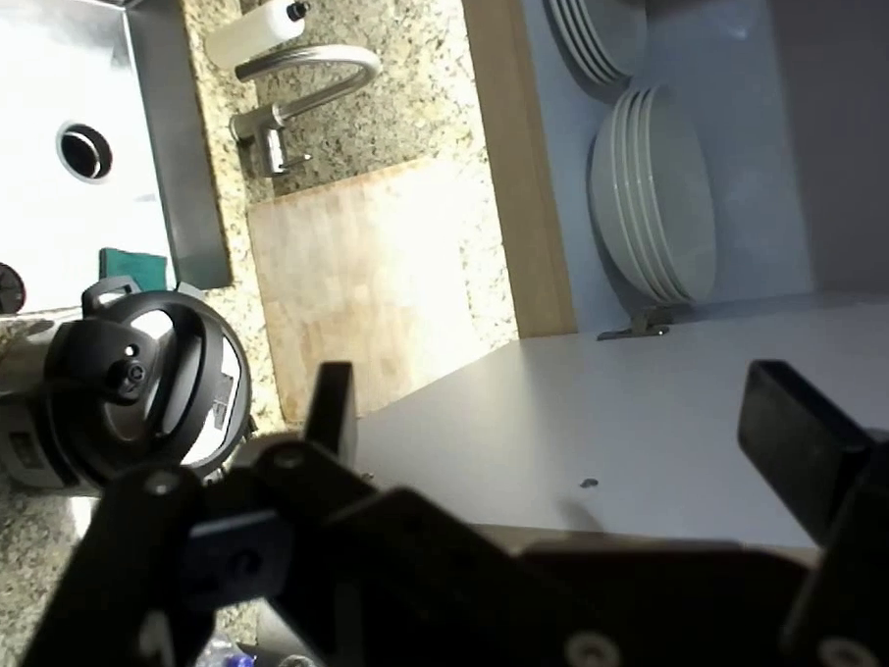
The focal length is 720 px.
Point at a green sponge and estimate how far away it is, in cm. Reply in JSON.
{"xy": [151, 264], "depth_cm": 121.5}
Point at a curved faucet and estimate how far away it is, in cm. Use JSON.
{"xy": [255, 125], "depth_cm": 119.3}
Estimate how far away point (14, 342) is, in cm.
87.4
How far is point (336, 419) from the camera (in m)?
0.130
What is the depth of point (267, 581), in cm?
11.6
